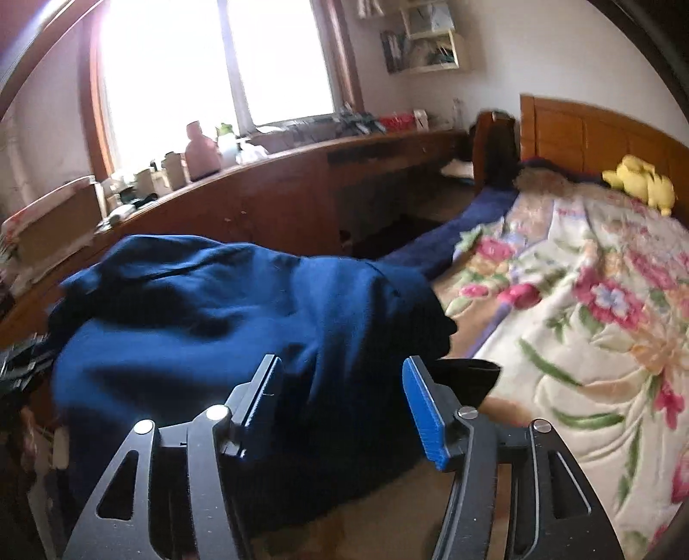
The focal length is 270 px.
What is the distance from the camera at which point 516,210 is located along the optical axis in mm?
663

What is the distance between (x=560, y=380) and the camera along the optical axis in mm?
217

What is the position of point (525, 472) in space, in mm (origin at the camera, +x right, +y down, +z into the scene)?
(51, 50, 50)

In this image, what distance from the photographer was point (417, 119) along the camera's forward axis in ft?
4.57

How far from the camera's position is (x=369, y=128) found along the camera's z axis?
48.68 inches

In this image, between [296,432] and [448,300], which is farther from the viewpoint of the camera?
[448,300]

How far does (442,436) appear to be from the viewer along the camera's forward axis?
6.6 cm

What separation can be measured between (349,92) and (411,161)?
0.61 metres

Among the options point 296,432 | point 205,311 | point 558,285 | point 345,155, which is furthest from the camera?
point 345,155

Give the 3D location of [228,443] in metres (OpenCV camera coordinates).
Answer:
(-0.032, 0.042, 0.063)

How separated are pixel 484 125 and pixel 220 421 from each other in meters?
1.21

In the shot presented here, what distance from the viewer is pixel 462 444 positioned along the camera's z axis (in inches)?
2.49

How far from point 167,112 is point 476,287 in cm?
143.0

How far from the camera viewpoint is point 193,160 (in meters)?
0.82

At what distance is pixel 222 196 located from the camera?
73.4cm

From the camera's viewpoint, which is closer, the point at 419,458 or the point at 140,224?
the point at 419,458

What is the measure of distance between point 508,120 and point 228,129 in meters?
1.45

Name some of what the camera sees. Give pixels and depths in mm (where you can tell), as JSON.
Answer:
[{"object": "wooden counter", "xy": [279, 193], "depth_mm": 865}, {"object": "floral bedspread", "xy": [581, 301]}, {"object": "yellow plush toy", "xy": [641, 180]}, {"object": "wooden headboard", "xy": [603, 129]}, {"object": "window", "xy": [207, 65]}, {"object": "navy garment", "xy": [215, 328], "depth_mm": 181}]
